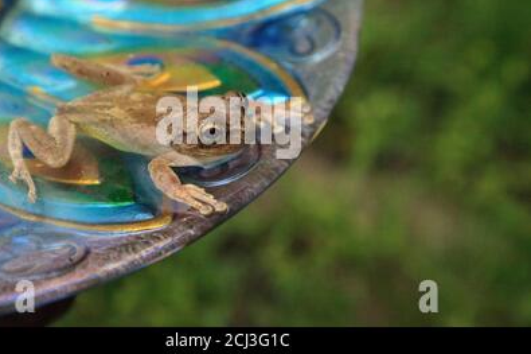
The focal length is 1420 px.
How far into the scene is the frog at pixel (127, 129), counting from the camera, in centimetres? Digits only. 25.5
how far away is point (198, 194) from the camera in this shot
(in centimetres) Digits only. 24.5
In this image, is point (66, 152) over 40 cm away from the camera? no
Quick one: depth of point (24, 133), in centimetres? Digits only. 25.4
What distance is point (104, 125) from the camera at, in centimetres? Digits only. 25.7
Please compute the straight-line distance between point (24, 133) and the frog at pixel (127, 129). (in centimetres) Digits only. 1.8
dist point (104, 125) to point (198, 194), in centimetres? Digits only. 2.4
